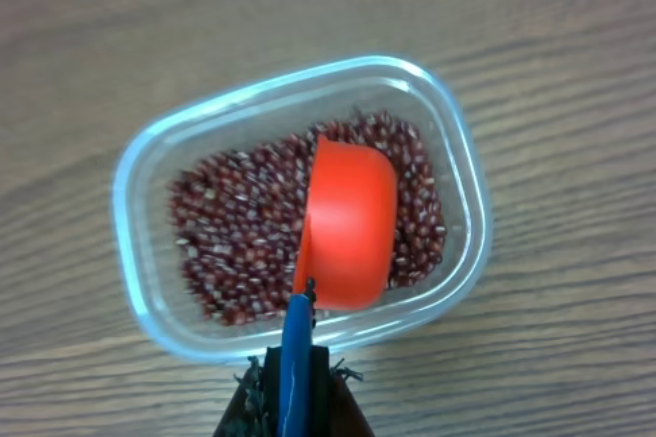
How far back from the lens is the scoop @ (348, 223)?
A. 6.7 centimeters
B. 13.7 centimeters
B.
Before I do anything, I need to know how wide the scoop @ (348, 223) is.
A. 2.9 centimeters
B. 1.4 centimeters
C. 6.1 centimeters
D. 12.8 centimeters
A.
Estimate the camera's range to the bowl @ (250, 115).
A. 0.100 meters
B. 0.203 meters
B.
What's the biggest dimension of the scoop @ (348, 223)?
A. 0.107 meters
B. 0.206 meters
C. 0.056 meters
C.
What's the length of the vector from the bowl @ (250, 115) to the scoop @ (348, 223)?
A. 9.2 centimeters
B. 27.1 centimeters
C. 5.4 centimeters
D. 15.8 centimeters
A.
